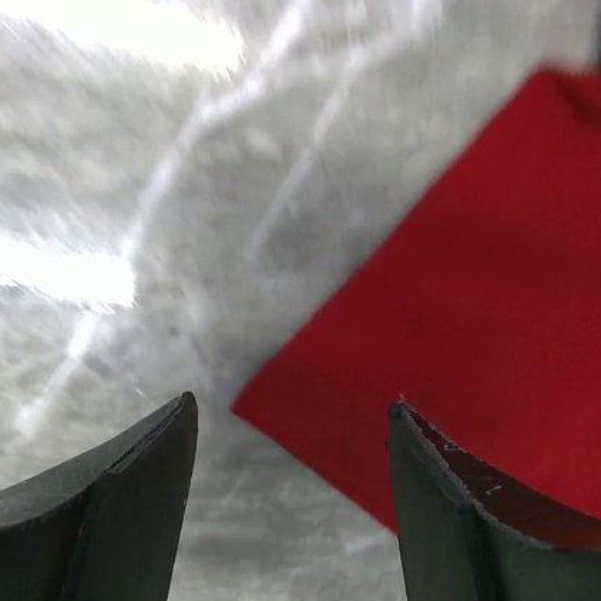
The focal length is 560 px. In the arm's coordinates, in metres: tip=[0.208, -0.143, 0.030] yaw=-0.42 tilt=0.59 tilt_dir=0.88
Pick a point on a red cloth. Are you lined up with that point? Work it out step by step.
Red cloth: at (566, 306)
Going straight down, the gripper lands at: (280, 378)
Error right in the picture ≈ 0.090 m
Error up in the picture ≈ 0.022 m
Picture right, in the arm's axes = (cos(yaw), sin(yaw)) = (cos(-0.42), sin(-0.42)) = (0.913, -0.408)
Picture up, in the arm's axes = (-sin(yaw), cos(yaw)) = (0.408, 0.913)
Move = error right · picture right + error up · picture up = 0.090 · (0.913, -0.408) + 0.022 · (0.408, 0.913) = (0.091, -0.017) m
Goal = tip + move = (0.208, -0.143) + (0.091, -0.017) = (0.299, -0.160) m
Length of the move = √(0.091² + (-0.017)²) = 0.093 m
Lined up (within 0.02 m)? 0.093 ≥ 0.02, so no
